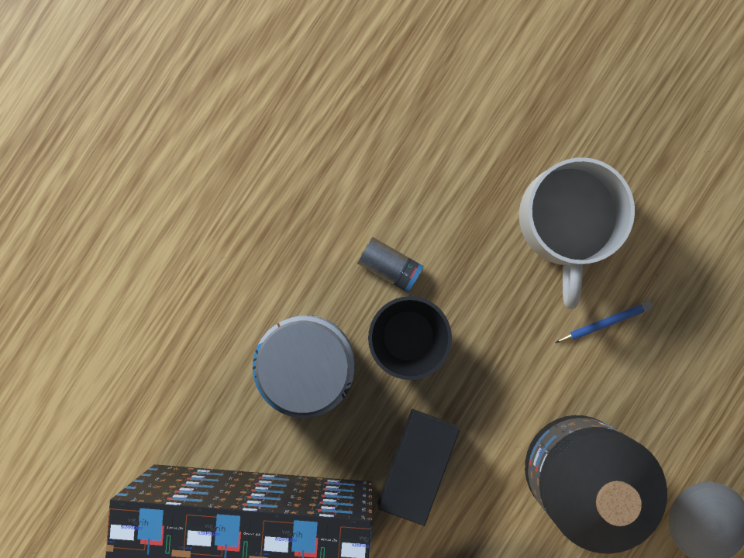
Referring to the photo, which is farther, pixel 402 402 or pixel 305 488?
pixel 402 402

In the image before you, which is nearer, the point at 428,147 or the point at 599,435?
the point at 599,435

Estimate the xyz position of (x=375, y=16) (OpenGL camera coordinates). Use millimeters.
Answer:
(3, 221, -1796)

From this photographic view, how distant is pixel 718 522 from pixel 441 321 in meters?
0.278

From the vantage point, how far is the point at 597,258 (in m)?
1.687

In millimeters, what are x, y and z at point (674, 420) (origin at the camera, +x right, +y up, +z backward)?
(255, -119, -1794)

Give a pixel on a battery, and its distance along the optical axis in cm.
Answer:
(390,264), 176.9 cm

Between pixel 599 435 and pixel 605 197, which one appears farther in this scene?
pixel 605 197

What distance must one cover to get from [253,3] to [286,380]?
33.1 cm

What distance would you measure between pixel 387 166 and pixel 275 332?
193 mm

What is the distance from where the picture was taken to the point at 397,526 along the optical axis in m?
1.794

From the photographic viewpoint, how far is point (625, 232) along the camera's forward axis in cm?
168.7

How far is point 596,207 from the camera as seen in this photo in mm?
1791

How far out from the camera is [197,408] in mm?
1794

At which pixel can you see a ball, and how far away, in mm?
[707,521], 1728 mm

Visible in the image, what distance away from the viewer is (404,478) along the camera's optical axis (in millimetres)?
1726

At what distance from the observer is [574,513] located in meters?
1.533

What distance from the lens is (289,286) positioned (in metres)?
1.795

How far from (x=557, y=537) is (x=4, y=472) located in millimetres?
469
